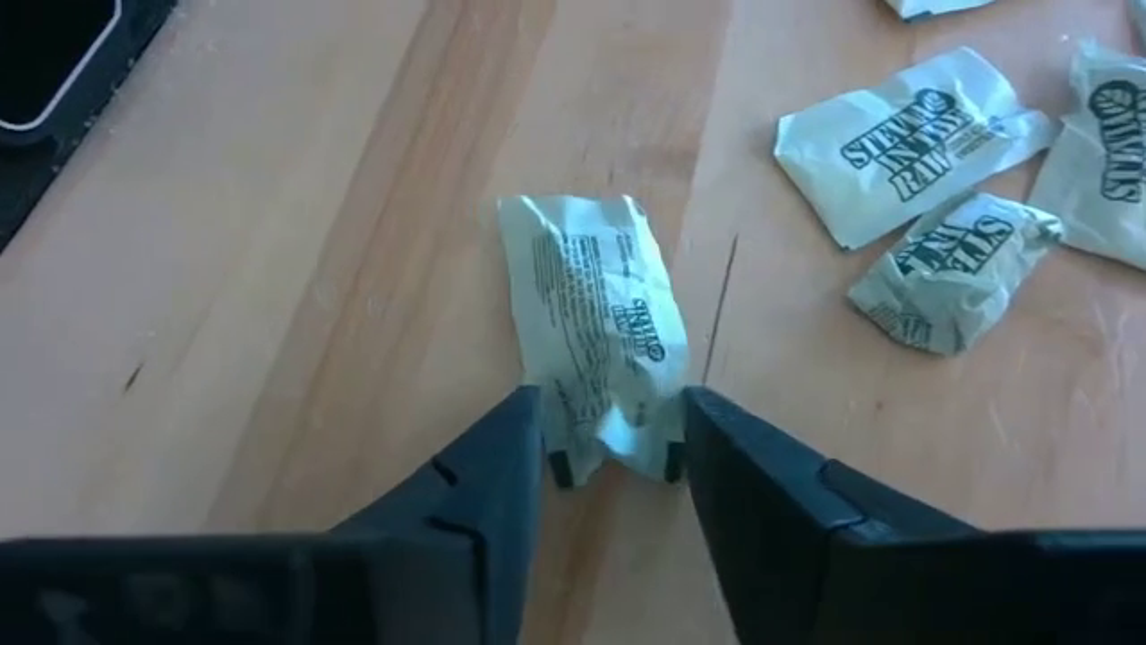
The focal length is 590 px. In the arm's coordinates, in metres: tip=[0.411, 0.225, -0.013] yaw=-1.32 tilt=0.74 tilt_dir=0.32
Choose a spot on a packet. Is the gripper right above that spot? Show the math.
Packet: pixel (616, 427)
Going straight down, the gripper lands at: (625, 418)
Offset right in the picture ≈ -0.002 m
Offset up in the picture ≈ -0.003 m
Picture right, in the arm's axes = (cos(yaw), sin(yaw)) = (cos(-1.32), sin(-1.32)) = (0.248, -0.969)
Picture up, in the arm's axes = (-sin(yaw), cos(yaw)) = (0.969, 0.248)
Move = offset right × picture right + offset up × picture up = -0.002 × (0.248, -0.969) + (-0.003) × (0.969, 0.248) = (-0.003, 0.001) m
Goal = tip + move = (0.411, 0.225) + (-0.003, 0.001) = (0.408, 0.226) m
Length of the move = √((-0.003)² + 0.001²) = 0.003 m
Lined up (within 0.02 m)? 0.003 < 0.02, so yes
